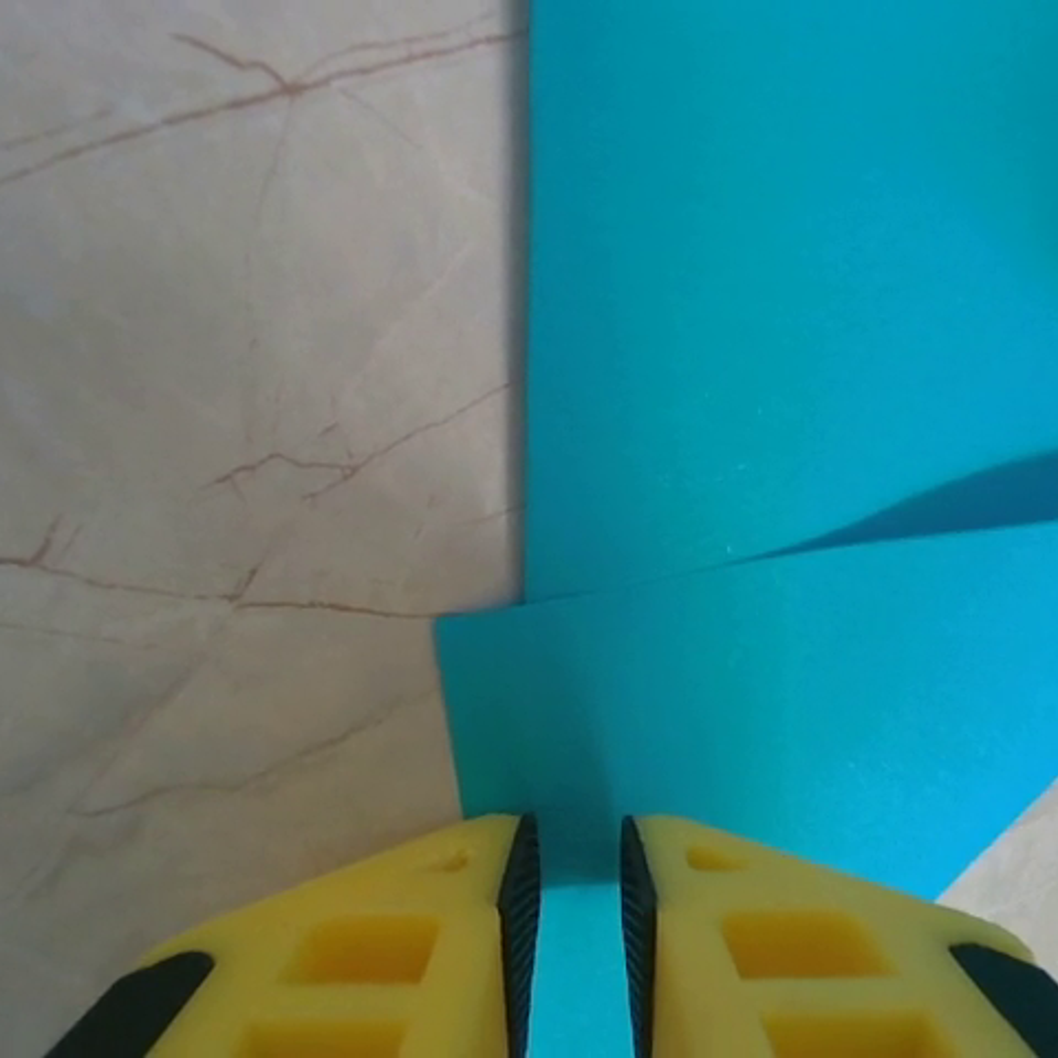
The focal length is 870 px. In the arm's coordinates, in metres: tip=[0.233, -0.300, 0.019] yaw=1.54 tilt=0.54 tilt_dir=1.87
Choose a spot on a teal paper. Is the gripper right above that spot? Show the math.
Teal paper: pixel (878, 252)
Spot straight below the gripper: (564, 845)
Offset right in the image: about 0.039 m
Offset up in the image: about 0.062 m
Image right, in the arm's axes = (cos(yaw), sin(yaw)) = (cos(1.54), sin(1.54)) = (0.031, 1.000)
Image up, in the arm's axes = (-sin(yaw), cos(yaw)) = (-1.000, 0.031)
Move = offset right * image right + offset up * image up = 0.039 * (0.031, 1.000) + 0.062 * (-1.000, 0.031) = (-0.061, 0.041) m
Target = tip + move = (0.233, -0.300) + (-0.061, 0.041) = (0.172, -0.259) m
Distance to move = sqrt((-0.061)^2 + 0.041^2) = 0.073 m
Lined up (within 0.02 m)? 0.073 >= 0.02, so no
